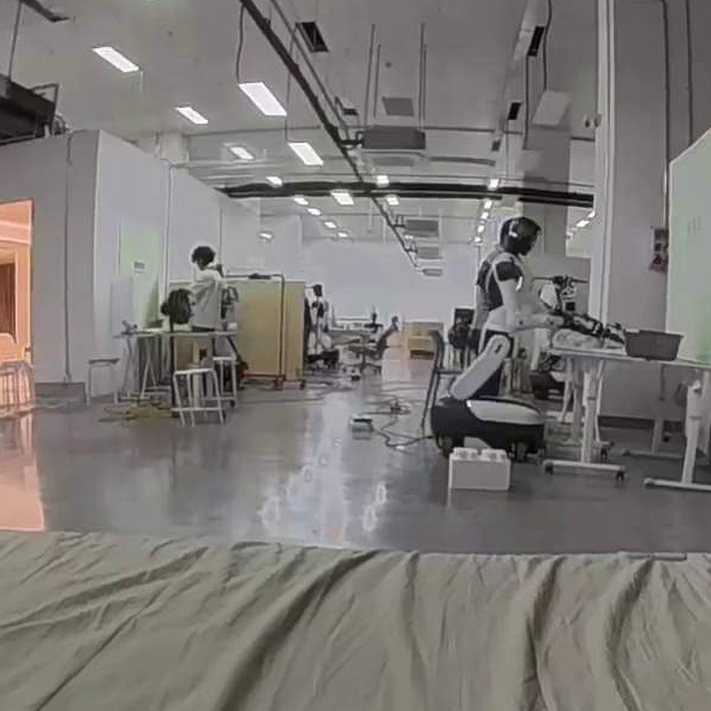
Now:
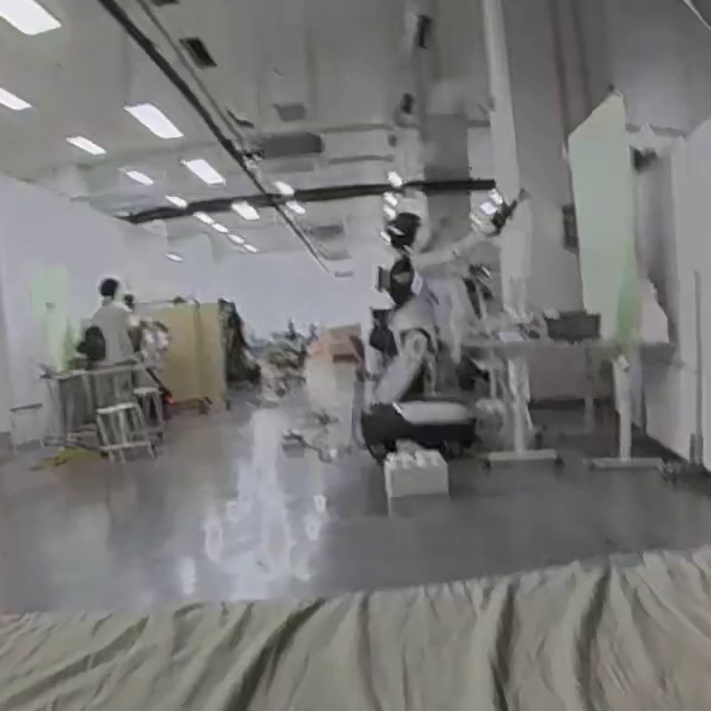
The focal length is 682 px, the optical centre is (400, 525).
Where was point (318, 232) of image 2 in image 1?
[412, 227]
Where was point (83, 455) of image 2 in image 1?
[154, 414]
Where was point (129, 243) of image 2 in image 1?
[223, 215]
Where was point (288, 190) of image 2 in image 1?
[386, 182]
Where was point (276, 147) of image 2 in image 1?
[380, 138]
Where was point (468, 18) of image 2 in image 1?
[582, 32]
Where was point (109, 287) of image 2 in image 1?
[203, 255]
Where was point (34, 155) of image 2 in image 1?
[140, 118]
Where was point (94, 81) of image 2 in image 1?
[206, 53]
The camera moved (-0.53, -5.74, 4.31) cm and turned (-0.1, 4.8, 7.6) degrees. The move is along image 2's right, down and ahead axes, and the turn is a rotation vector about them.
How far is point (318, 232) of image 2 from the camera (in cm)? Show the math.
Same point in image 1: (412, 227)
Lens distortion: too large to triangulate
Depth by eye ≈ 676.2 cm
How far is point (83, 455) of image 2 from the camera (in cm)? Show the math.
Same point in image 1: (154, 414)
Lens distortion: too large to triangulate
Depth by eye ≈ 557.7 cm
